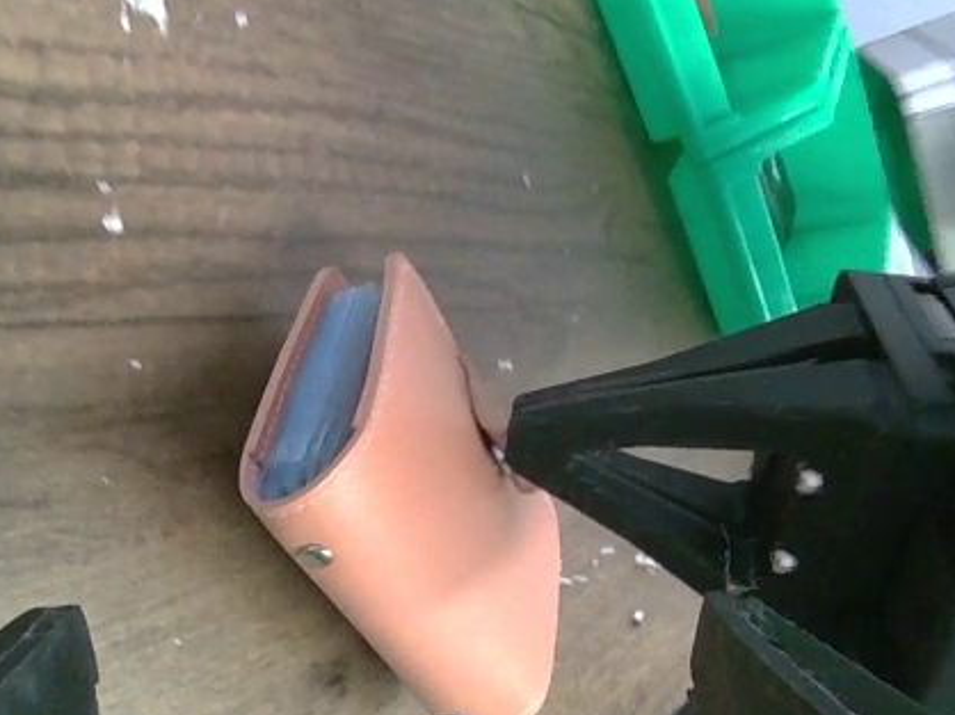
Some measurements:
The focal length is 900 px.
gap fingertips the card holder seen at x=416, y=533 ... 3.5 inches
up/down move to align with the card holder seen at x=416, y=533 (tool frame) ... 1.7 inches down
